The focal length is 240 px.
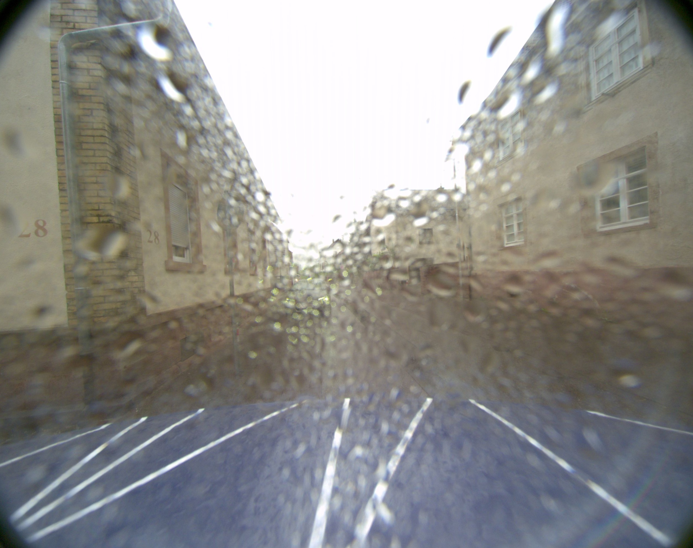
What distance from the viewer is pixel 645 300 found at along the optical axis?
4.69 metres

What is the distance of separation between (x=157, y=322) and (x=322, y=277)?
6218 cm

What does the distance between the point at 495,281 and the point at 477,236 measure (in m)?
2.01

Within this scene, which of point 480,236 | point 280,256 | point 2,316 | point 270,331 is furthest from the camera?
point 280,256

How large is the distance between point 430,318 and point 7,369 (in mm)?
8506

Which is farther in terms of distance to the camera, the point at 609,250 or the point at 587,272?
the point at 587,272

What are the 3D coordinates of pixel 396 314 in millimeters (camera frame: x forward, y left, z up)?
(9311, -1880, -1444)

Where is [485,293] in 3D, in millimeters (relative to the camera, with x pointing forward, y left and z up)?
(9407, -5316, -650)

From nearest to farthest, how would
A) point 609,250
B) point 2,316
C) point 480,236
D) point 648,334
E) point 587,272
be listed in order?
point 2,316 → point 648,334 → point 609,250 → point 587,272 → point 480,236

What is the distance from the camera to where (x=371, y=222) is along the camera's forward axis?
1093 inches

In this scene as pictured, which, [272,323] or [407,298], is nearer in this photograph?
[272,323]

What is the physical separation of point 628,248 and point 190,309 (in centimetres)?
892

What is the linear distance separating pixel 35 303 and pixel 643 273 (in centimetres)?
955

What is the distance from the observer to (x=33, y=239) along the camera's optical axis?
2.79 metres

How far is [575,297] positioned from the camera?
600cm

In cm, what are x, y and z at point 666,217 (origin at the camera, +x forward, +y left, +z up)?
(437, -573, 106)

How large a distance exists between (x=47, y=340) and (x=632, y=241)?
9514 millimetres

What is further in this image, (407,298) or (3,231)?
(407,298)

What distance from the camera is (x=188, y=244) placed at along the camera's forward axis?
5.13m

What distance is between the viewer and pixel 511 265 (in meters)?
8.06

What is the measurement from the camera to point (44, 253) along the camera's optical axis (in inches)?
110

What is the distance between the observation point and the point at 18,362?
8.93 ft

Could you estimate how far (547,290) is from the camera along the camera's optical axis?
6760 mm
